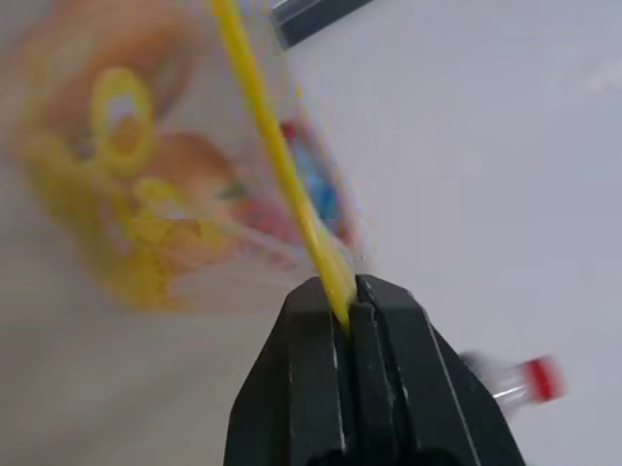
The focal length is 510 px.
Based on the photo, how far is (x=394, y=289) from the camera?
7.9cm

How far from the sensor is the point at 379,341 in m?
0.069

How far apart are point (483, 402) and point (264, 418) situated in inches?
1.09

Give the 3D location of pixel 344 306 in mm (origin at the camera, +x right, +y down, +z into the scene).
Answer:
(5, 11, 74)

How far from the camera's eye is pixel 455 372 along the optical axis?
0.066 m

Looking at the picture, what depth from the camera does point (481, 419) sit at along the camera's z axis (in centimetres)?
6.2

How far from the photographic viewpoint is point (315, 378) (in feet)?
0.212

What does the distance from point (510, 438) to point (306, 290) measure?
0.035 m

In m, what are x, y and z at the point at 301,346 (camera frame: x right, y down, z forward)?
(-0.001, 0.016, 0.069)

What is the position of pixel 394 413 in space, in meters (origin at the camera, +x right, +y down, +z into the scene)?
(0.010, 0.022, 0.062)

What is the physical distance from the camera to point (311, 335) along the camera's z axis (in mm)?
70

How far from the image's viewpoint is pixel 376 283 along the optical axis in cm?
8.0

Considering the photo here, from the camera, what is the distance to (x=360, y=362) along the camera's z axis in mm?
66

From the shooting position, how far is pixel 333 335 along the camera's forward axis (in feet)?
0.232
